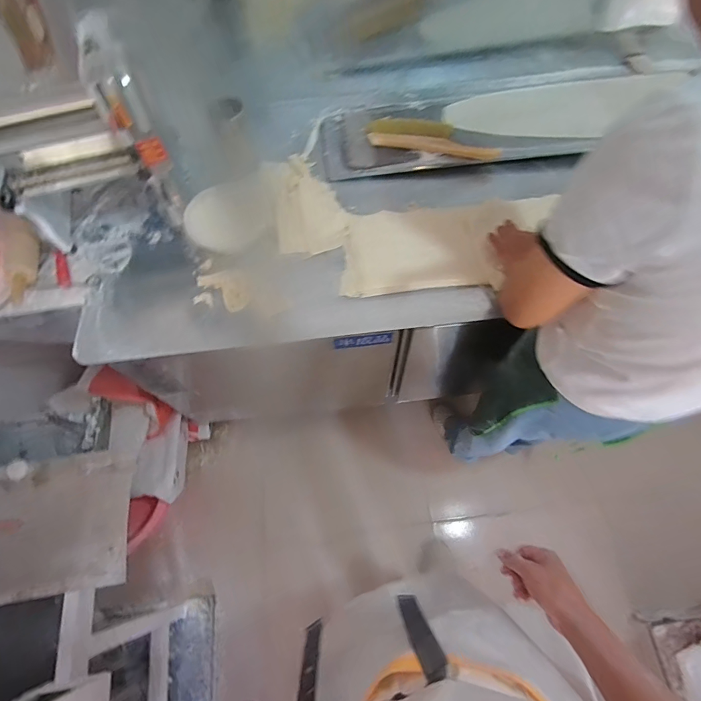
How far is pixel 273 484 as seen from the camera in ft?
4.790

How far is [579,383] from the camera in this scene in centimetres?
65.8

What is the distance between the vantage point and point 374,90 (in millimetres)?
1260

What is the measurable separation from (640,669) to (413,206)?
916mm

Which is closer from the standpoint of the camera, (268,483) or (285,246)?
(285,246)

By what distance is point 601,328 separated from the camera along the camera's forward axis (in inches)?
22.33

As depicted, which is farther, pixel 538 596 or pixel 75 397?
pixel 75 397

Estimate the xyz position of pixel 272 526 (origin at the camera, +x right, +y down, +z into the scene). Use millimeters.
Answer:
(-282, 635, 1430)

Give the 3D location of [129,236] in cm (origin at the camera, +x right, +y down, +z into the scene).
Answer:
(-55.2, -28.6, 99.0)

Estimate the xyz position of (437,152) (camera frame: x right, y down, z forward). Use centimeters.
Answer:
(23.2, -52.6, 105.2)

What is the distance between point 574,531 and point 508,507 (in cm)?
23.7

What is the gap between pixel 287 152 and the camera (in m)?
1.100

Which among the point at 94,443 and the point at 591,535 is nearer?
the point at 94,443

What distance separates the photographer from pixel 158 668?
1.143 meters

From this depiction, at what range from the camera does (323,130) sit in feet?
3.690

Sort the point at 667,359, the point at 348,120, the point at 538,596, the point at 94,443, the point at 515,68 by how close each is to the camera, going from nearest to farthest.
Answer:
1. the point at 667,359
2. the point at 538,596
3. the point at 94,443
4. the point at 348,120
5. the point at 515,68

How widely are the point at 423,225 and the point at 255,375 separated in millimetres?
836

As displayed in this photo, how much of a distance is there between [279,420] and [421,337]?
0.632 m

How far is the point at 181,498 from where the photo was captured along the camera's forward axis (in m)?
1.446

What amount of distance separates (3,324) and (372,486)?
1209mm

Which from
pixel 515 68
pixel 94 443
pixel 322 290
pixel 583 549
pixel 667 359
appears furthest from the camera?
pixel 583 549

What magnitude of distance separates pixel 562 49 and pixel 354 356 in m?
1.197

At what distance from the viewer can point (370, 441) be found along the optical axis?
155.1 cm
